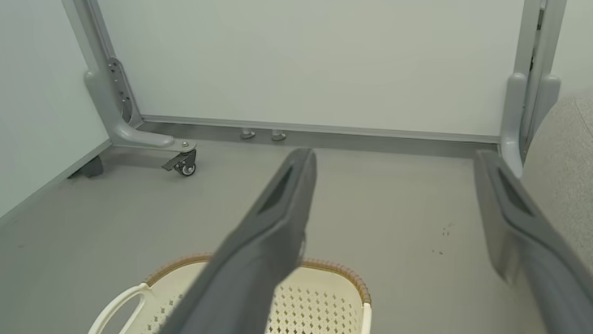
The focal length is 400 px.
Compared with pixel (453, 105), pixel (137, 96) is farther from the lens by 28 cm.
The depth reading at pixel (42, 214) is 98 cm.
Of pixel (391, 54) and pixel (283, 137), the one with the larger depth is pixel (283, 137).
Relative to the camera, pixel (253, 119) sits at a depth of 103 cm.
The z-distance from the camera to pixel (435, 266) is 68 cm.
